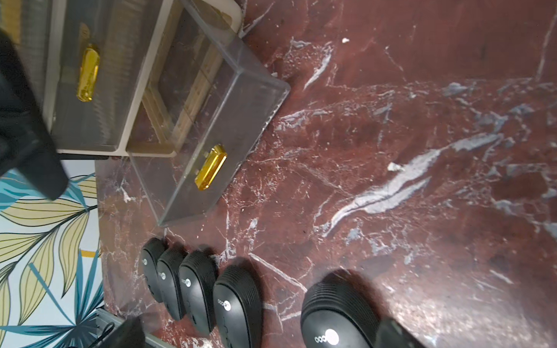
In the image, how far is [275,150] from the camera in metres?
0.259

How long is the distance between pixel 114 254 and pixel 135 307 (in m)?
0.150

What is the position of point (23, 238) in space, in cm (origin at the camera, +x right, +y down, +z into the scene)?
(-64.9, 15.3, 59.6)

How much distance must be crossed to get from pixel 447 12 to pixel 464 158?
0.085 metres

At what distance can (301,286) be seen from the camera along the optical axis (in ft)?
0.785

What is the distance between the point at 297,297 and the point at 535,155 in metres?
0.190

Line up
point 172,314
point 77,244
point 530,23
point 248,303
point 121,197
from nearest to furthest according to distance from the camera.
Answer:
point 530,23 → point 248,303 → point 172,314 → point 121,197 → point 77,244

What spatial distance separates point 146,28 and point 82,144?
0.464ft

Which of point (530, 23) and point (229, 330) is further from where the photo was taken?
point (229, 330)

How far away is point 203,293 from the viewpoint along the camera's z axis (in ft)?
0.982

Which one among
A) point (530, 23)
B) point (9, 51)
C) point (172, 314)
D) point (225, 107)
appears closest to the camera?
point (9, 51)

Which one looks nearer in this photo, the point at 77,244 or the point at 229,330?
the point at 229,330

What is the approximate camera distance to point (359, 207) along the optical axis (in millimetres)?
205

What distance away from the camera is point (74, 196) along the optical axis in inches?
27.39

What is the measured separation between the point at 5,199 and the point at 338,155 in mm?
820

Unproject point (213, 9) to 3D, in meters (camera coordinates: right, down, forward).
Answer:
(-0.065, -0.150, 0.254)

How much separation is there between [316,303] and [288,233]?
0.068m

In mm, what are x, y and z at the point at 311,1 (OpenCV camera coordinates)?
(27, -139, 234)

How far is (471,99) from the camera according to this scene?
0.537 feet

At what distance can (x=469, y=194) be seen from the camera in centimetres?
16.3

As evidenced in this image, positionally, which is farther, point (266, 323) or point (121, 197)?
point (121, 197)

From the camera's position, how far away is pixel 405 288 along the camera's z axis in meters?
0.184

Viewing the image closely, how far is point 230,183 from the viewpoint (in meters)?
0.304
